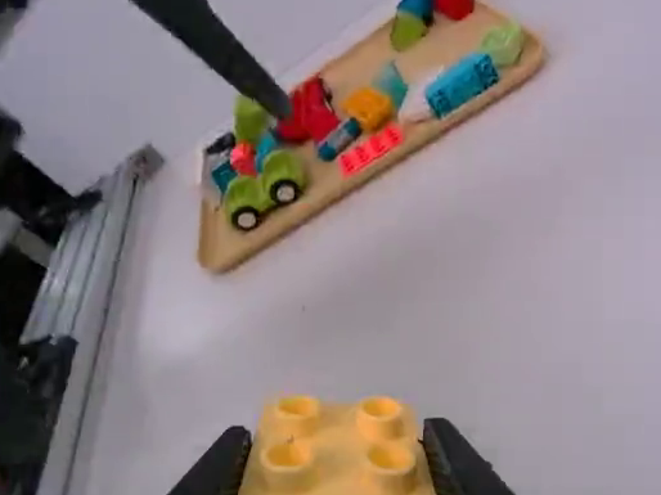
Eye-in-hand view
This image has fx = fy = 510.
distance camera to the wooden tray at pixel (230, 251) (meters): 0.506
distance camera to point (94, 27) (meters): 0.709
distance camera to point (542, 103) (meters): 0.397
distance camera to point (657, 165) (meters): 0.302
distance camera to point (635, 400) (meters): 0.228
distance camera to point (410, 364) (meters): 0.310
